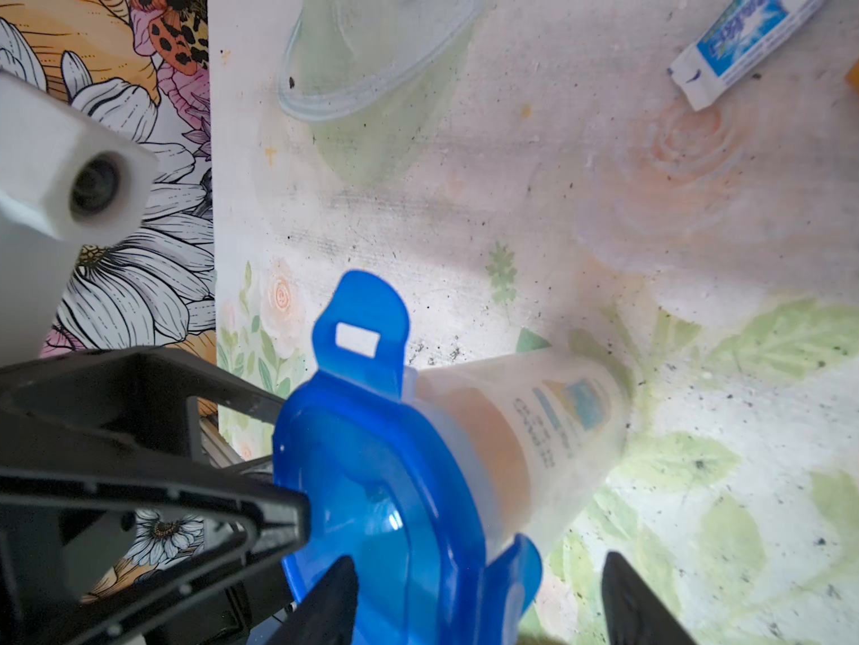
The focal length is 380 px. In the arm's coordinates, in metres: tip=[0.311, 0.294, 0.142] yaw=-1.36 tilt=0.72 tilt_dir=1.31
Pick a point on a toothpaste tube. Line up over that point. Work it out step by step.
Toothpaste tube: pixel (737, 29)
Spot straight below the gripper: (480, 569)
Gap right in the picture ≈ 0.030 m
Gap up in the picture ≈ 0.158 m
Picture right, in the arm's axes = (cos(yaw), sin(yaw)) = (cos(-1.36), sin(-1.36)) = (0.209, -0.978)
Picture up, in the arm's axes = (-sin(yaw), cos(yaw)) = (0.978, 0.209)
Move = gap right × picture right + gap up × picture up = 0.030 × (0.209, -0.978) + 0.158 × (0.978, 0.209) = (0.161, 0.004) m
Target = tip + move = (0.311, 0.294) + (0.161, 0.004) = (0.472, 0.298) m
Length of the move = √(0.161² + 0.004²) = 0.161 m
Lined up before the move (within 0.02 m)? 0.161 ≥ 0.02, so no
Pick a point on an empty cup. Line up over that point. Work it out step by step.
Empty cup: pixel (368, 76)
Spot straight below the gripper: (480, 569)
Gap right in the picture ≈ -0.206 m
Gap up in the picture ≈ 0.212 m
Picture right, in the arm's axes = (cos(yaw), sin(yaw)) = (cos(-1.36), sin(-1.36)) = (0.209, -0.978)
Picture up, in the arm's axes = (-sin(yaw), cos(yaw)) = (0.978, 0.209)
Move = gap right × picture right + gap up × picture up = -0.206 × (0.209, -0.978) + 0.212 × (0.978, 0.209) = (0.164, 0.246) m
Target = tip + move = (0.311, 0.294) + (0.164, 0.246) = (0.475, 0.540) m
Length of the move = √(0.164² + 0.246²) = 0.296 m
Lined up before the move (within 0.02 m)? 0.296 ≥ 0.02, so no
